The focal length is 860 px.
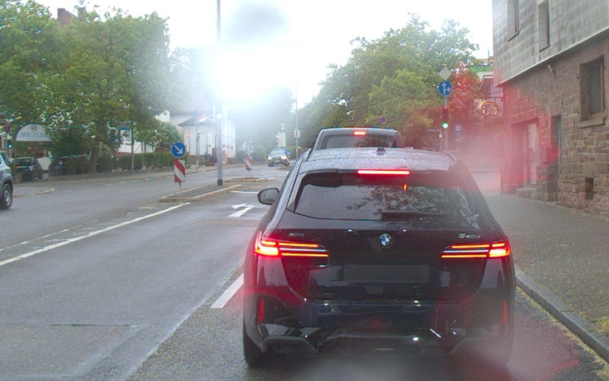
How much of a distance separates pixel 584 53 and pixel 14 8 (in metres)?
49.2

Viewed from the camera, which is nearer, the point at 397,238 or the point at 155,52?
the point at 397,238

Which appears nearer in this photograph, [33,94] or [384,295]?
[384,295]

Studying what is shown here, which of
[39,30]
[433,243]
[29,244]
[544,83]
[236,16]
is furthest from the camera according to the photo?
[39,30]

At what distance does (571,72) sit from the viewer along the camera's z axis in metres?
19.3

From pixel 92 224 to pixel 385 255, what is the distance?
13.0 m

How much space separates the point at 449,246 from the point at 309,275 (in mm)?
879

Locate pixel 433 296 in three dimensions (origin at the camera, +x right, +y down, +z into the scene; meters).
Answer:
(0.79, 0.62, 5.26)

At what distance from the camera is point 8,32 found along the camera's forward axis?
55638 mm

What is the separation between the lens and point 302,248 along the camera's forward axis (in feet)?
17.6

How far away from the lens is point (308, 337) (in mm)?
5293

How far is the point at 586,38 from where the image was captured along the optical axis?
56.9 feet

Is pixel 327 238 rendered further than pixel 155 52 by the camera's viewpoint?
No

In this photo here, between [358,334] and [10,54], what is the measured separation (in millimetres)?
55737

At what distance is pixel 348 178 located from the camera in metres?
5.32

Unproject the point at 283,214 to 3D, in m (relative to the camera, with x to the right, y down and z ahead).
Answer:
(-0.12, 0.14, 5.40)

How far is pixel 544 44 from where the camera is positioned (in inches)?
826

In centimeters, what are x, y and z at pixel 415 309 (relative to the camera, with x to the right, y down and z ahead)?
(67, 69, 520)

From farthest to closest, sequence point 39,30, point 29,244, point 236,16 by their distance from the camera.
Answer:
point 39,30 > point 236,16 > point 29,244

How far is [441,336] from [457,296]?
0.91 feet

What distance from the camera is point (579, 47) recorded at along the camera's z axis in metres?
18.6

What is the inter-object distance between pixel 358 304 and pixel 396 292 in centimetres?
24

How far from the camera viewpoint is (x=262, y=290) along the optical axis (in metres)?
5.35
